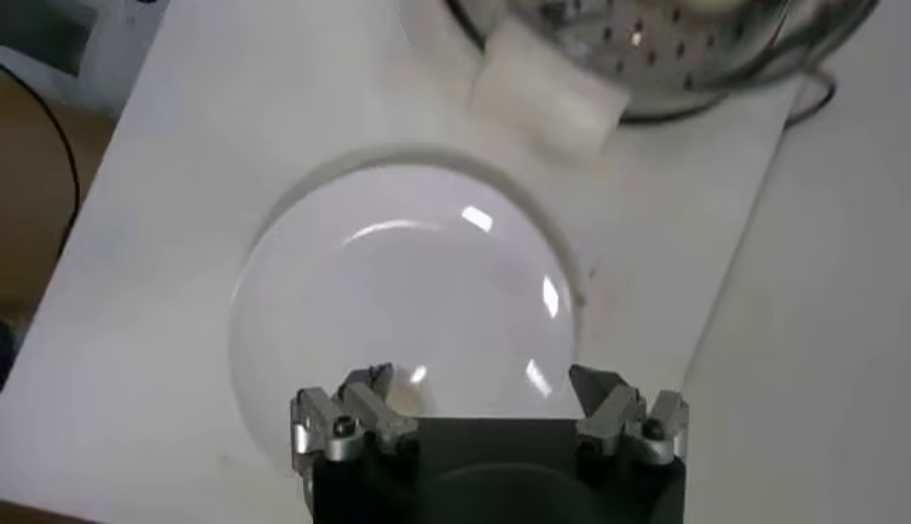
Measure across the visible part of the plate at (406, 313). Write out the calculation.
Actual size ≈ 31.8 cm
Edge pixels: (230, 325), (565, 279)
Size in the image = sqrt((565 - 230)^2 + (325 - 279)^2) = 338 px
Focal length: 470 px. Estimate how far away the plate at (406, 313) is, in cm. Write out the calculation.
Depth = focal length * actual size / size in the image = 470 * 31.8 / 338 = 44.2 cm
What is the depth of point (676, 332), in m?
0.517
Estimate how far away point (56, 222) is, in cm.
92.9
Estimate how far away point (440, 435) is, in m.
0.159
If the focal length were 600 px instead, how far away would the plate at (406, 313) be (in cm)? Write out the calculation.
Depth = focal length * actual size / size in the image = 600 * 31.8 / 338 = 56.4 cm
